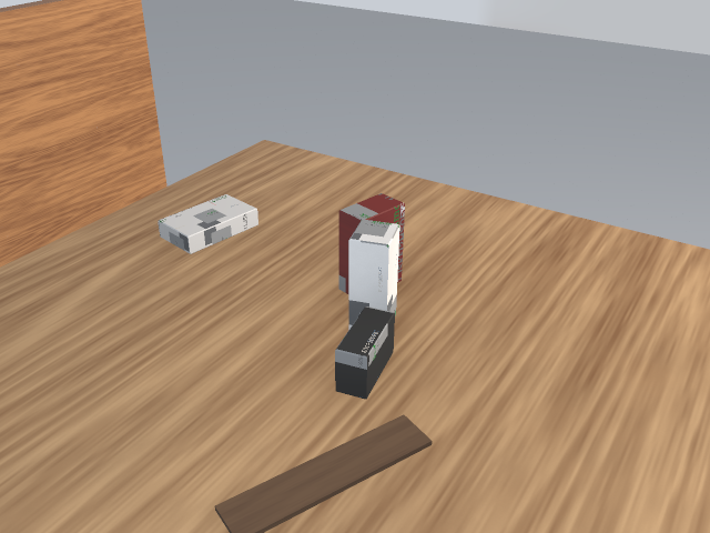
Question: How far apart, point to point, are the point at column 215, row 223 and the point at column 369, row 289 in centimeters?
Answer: 20 cm

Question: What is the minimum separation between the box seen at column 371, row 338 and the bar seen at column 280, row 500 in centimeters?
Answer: 3 cm

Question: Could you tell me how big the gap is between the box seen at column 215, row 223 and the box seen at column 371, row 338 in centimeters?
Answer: 20 cm

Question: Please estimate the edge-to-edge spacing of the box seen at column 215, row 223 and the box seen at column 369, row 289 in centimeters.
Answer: 17 cm

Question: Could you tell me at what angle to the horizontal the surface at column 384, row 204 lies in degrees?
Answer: 2°

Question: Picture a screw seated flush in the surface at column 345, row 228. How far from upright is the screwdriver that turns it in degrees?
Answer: 90°

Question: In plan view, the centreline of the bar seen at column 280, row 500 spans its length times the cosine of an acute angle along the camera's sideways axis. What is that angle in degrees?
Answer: 34°

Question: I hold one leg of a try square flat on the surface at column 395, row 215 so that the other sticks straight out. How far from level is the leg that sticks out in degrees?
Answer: 0°

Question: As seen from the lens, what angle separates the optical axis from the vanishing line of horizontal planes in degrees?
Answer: 31°

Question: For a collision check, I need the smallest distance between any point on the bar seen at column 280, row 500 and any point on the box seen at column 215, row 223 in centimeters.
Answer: 27 cm

